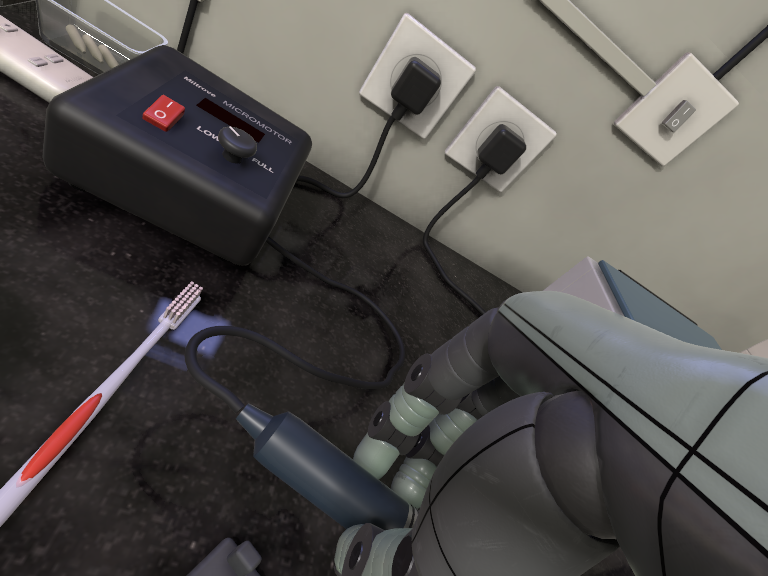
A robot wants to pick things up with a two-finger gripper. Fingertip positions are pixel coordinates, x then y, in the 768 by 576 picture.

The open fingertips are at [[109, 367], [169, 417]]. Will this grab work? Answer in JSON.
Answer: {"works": false, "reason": "misses"}

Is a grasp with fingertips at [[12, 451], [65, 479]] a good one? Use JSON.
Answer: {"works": true}

